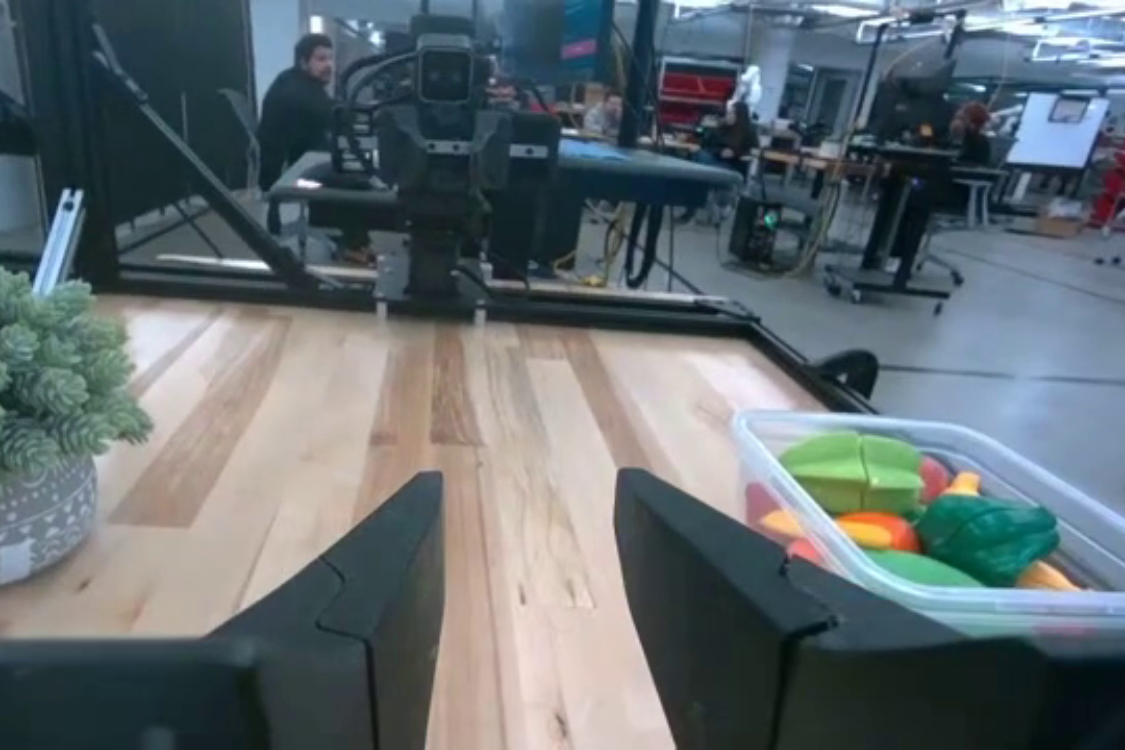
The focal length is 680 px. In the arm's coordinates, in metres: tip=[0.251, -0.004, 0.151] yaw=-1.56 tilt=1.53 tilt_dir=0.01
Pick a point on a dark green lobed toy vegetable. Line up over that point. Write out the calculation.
Dark green lobed toy vegetable: pixel (986, 534)
Where the gripper would land: below the image
Offset right in the image ≈ 0.258 m
Offset up in the image ≈ 0.180 m
Image right, in the arm's axes = (cos(yaw), sin(yaw)) = (cos(-1.56), sin(-1.56)) = (0.011, -1.000)
Image up, in the arm's axes = (-sin(yaw), cos(yaw)) = (1.000, 0.011)
Move = offset right × image right + offset up × image up = 0.258 × (0.011, -1.000) + 0.180 × (1.000, 0.011) = (0.183, -0.256) m
Goal = tip + move = (0.251, -0.004) + (0.183, -0.256) = (0.434, -0.260) m
Distance to move = √(0.183² + (-0.256)²) = 0.315 m
Lined up before the move (within 0.02 m)? 0.315 ≥ 0.02, so no
